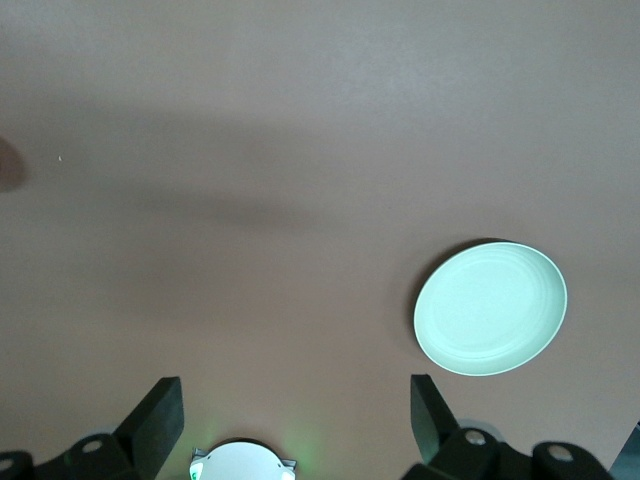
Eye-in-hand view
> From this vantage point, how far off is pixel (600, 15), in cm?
Its depth is about 45.0 centimeters.
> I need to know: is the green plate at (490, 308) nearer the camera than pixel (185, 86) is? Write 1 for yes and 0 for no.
0
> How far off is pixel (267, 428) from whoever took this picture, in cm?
I'd say 67.0 centimeters.
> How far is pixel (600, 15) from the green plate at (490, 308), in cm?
It's about 39.6 centimeters.
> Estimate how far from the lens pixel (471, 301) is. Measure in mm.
Its depth is about 579 millimeters.
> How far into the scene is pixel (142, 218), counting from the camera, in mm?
Maybe 530 millimeters.
